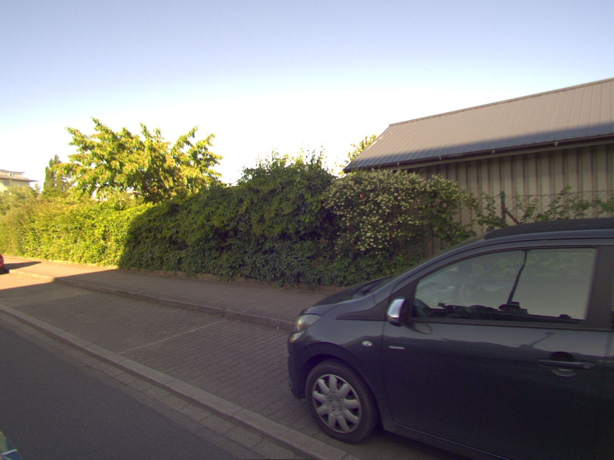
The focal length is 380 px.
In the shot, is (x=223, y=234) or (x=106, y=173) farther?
(x=106, y=173)

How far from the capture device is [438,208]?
6.10m

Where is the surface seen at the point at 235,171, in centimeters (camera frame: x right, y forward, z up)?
(-163, 864, 130)

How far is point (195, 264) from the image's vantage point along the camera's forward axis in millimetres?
9628

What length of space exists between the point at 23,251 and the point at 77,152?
798cm

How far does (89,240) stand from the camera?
13100mm

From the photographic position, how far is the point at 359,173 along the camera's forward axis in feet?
23.7

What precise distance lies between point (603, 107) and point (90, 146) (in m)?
12.8

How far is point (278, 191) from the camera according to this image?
7850 millimetres

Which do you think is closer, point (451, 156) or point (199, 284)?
point (451, 156)

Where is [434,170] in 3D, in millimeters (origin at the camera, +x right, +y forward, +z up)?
(2257, 6976, 1030)

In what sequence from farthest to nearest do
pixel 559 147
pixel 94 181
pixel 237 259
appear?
pixel 94 181, pixel 237 259, pixel 559 147

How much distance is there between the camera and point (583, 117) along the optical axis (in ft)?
18.9

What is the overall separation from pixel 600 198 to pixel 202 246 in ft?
24.8

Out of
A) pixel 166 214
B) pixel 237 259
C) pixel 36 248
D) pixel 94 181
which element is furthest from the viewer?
pixel 36 248

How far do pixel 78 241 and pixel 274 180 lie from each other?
10.2m

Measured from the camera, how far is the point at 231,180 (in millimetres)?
9233

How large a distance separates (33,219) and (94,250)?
22.5ft

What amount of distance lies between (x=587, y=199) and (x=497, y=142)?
4.62 ft

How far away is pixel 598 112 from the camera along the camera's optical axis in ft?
18.8

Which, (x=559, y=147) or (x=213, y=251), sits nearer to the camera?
(x=559, y=147)

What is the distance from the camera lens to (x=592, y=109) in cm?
592

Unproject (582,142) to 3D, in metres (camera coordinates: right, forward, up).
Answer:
(3.65, 5.35, 1.13)
